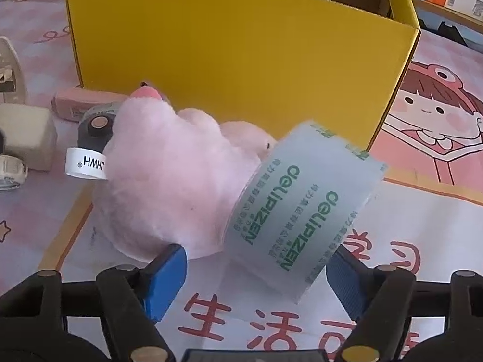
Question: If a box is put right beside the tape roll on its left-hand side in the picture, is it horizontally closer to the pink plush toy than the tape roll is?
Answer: yes

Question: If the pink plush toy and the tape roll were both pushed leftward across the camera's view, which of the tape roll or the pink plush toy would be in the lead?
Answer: the pink plush toy

